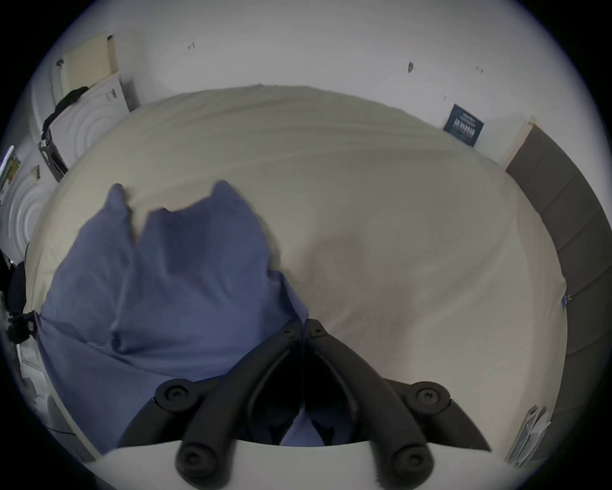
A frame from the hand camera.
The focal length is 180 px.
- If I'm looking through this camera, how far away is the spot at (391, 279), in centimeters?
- About 14.1 centimeters.
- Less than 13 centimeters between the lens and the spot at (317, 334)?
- Yes.
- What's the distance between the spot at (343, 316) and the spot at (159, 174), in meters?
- About 0.292 meters.
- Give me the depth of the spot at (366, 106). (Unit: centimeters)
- About 40.6 centimeters.
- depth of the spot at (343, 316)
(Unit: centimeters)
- About 12.5 centimeters.
